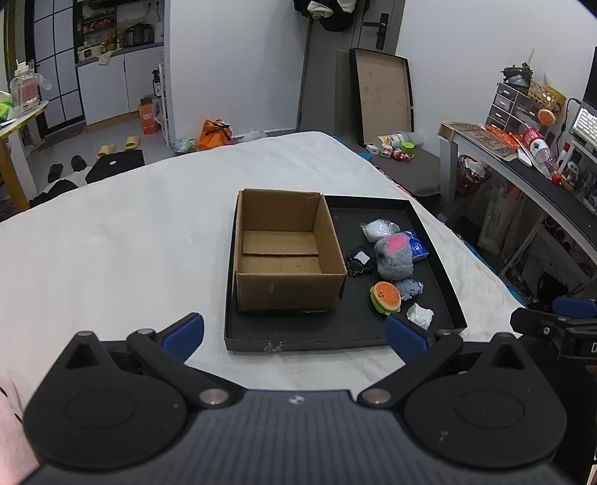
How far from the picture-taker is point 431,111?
984 mm

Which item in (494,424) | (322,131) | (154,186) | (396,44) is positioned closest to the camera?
(494,424)

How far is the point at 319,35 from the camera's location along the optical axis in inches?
53.38

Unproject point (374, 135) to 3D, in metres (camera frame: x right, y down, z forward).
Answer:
(0.324, -0.440, 0.993)

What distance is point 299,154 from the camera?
0.811 metres

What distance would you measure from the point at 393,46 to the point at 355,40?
27.8cm

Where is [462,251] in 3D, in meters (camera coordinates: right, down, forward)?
(0.390, 0.008, 0.551)

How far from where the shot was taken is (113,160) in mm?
1181

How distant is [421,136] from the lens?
1.086 metres

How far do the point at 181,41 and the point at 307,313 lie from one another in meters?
1.555

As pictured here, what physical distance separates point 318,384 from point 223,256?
11.03 inches

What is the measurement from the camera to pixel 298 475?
0.121 feet

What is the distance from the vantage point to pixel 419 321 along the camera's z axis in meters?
0.402

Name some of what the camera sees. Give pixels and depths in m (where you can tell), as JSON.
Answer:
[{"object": "grey cloth scrap", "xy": [410, 287], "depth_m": 0.455}, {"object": "cluttered desk", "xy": [522, 156], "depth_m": 0.492}, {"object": "white bed", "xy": [130, 242], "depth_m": 0.505}, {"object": "burger plush", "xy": [385, 297], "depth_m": 0.425}, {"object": "clear bag", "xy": [380, 228]}, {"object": "flat framed board", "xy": [384, 93], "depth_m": 0.984}]

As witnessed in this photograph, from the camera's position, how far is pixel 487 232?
2.555 feet

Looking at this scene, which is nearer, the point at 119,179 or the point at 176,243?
the point at 176,243

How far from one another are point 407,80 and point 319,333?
3.830 feet
